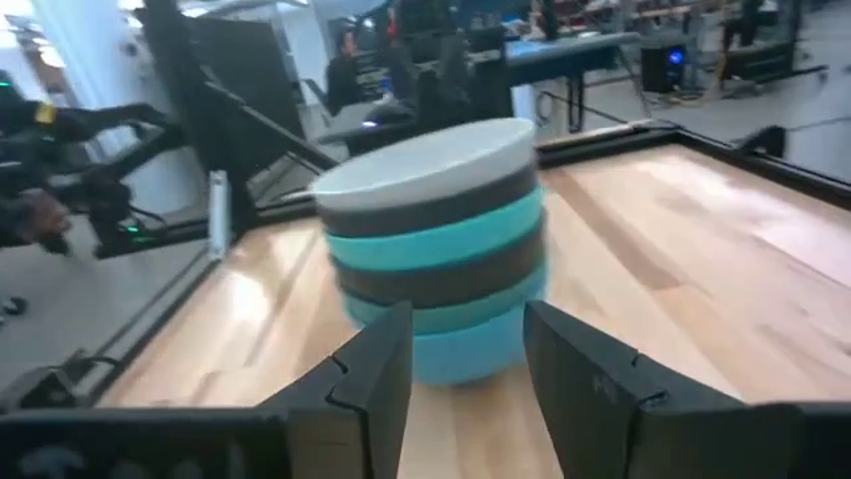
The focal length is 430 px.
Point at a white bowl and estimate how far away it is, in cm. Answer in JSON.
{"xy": [386, 186], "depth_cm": 22.5}
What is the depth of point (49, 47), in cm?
327.9
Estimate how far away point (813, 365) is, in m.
0.27
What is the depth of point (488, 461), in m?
0.26
